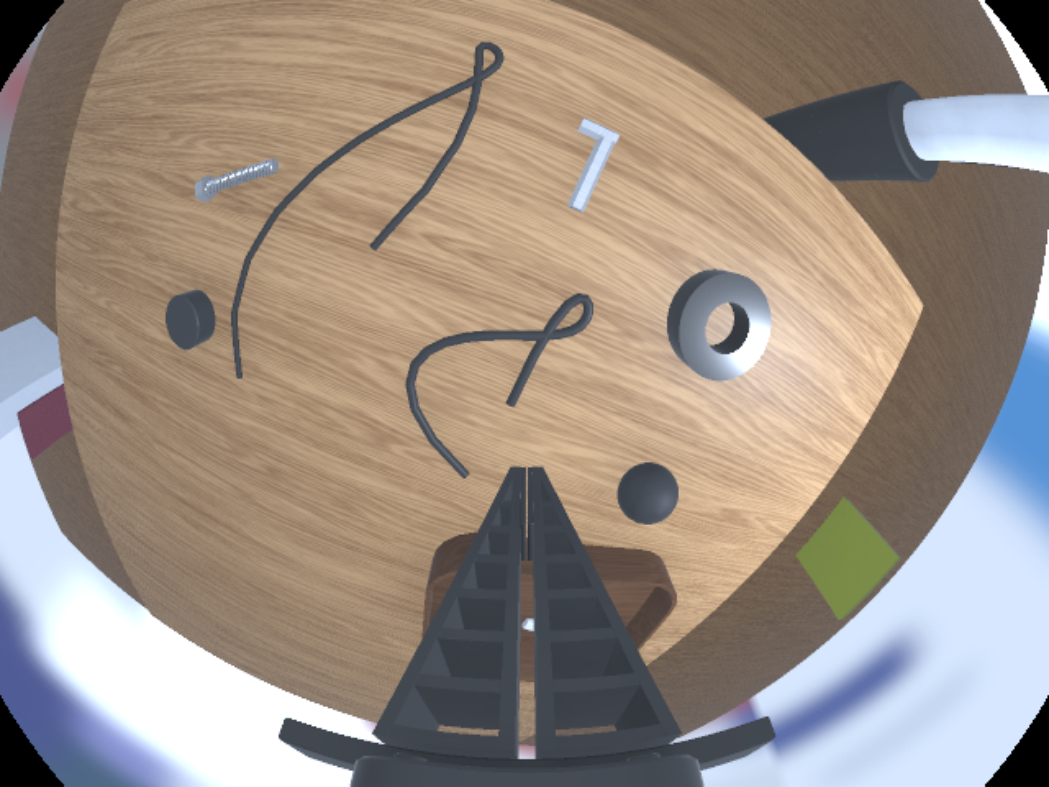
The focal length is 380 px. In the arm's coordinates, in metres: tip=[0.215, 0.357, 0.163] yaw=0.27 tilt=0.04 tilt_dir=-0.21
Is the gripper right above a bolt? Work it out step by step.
Bolt: pixel (236, 177)
Spot straight below the gripper: (521, 387)
Error right in the image ≈ -0.174 m
Error up in the image ≈ 0.146 m
Image right, in the arm's axes = (cos(yaw), sin(yaw)) = (cos(0.27), sin(0.27)) = (0.964, 0.267)
Image up, in the arm's axes = (-sin(yaw), cos(yaw)) = (-0.267, 0.964)
Move = error right × image right + error up × image up = -0.174 × (0.964, 0.267) + 0.146 × (-0.267, 0.964) = (-0.207, 0.094) m
Target = tip + move = (0.215, 0.357) + (-0.207, 0.094) = (0.008, 0.451) m
Length of the move = √((-0.207)² + 0.094²) = 0.227 m
Lined up (within 0.02 m)? 0.227 ≥ 0.02, so no
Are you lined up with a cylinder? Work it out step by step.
Cylinder: pixel (190, 318)
Spot straight below the gripper: (521, 387)
Error right in the image ≈ -0.225 m
Error up in the image ≈ 0.062 m
Image right, in the arm's axes = (cos(yaw), sin(yaw)) = (cos(0.27), sin(0.27)) = (0.964, 0.267)
Image up, in the arm's axes = (-sin(yaw), cos(yaw)) = (-0.267, 0.964)
Move = error right × image right + error up × image up = -0.225 × (0.964, 0.267) + 0.062 × (-0.267, 0.964) = (-0.233, 0.000) m
Target = tip + move = (0.215, 0.357) + (-0.233, 0.000) = (-0.018, 0.357) m
Length of the move = √((-0.233)² + 0.000²) = 0.233 m
Lined up (within 0.02 m)? 0.233 ≥ 0.02, so no
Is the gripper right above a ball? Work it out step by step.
Ball: pixel (648, 494)
Spot straight below the gripper: (521, 387)
Error right in the image ≈ 0.078 m
Error up in the image ≈ -0.061 m
Image right, in the arm's axes = (cos(yaw), sin(yaw)) = (cos(0.27), sin(0.27)) = (0.964, 0.267)
Image up, in the arm's axes = (-sin(yaw), cos(yaw)) = (-0.267, 0.964)
Move = error right × image right + error up × image up = 0.078 × (0.964, 0.267) + (-0.061) × (-0.267, 0.964) = (0.091, -0.038) m
Target = tip + move = (0.215, 0.357) + (0.091, -0.038) = (0.306, 0.319) m
Length of the move = √(0.091² + (-0.038)²) = 0.099 m
Lined up (within 0.02 m)? 0.099 ≥ 0.02, so no
